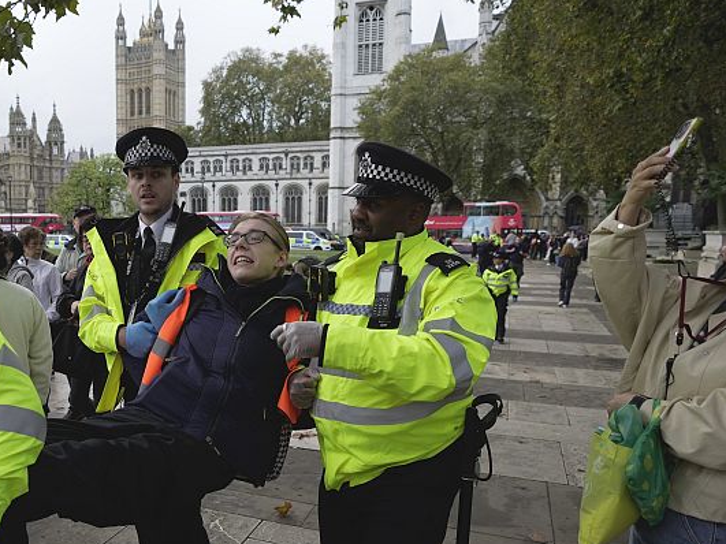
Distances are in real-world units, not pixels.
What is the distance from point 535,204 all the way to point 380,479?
6175 cm

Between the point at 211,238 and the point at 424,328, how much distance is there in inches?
60.4

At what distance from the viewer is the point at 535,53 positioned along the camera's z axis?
51.9 feet

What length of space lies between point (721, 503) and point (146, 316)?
224 centimetres

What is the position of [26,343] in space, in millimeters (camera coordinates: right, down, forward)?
(-1938, 413, 3340)

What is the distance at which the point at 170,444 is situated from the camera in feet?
6.61

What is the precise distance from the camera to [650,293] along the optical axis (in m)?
2.38

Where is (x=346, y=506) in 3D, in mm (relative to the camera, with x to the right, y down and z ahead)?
(-63, 860, 2218)

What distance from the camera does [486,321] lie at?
2.11m

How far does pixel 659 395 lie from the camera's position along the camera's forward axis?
221 centimetres

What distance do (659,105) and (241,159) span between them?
6683cm

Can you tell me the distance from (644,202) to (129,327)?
2.07m

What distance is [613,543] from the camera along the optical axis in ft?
12.8

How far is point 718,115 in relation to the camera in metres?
15.8

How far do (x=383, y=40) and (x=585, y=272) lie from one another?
50527 mm

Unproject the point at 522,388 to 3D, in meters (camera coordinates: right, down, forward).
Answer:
(1.98, 1.48, 7.89)

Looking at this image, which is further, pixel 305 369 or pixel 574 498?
pixel 574 498

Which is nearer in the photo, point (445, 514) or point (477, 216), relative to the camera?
point (445, 514)

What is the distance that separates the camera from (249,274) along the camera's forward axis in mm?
2391

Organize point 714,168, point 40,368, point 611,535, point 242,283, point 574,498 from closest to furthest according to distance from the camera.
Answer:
point 611,535
point 242,283
point 40,368
point 574,498
point 714,168

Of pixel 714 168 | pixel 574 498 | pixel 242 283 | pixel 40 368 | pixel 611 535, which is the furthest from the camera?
pixel 714 168

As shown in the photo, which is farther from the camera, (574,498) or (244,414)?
(574,498)

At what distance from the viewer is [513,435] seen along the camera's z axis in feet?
19.8
